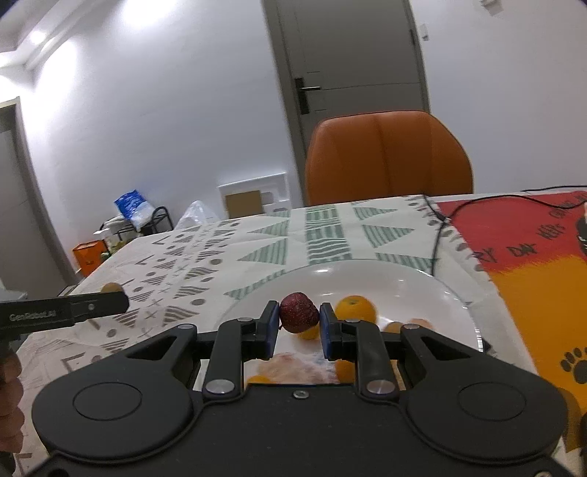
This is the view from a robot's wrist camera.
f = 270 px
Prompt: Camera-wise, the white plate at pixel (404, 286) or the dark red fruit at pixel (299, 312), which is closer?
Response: the dark red fruit

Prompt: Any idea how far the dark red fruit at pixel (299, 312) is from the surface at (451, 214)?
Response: About 38.0 centimeters, straight-line.

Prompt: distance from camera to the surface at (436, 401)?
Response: Approximately 4.7 centimeters.

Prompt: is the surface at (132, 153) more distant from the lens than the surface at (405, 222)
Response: Yes

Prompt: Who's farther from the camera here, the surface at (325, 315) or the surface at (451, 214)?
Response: The more distant is the surface at (451, 214).

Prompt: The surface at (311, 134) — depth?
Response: That's 155.5 centimeters.

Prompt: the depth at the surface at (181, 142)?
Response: Depth: 160.7 centimeters.

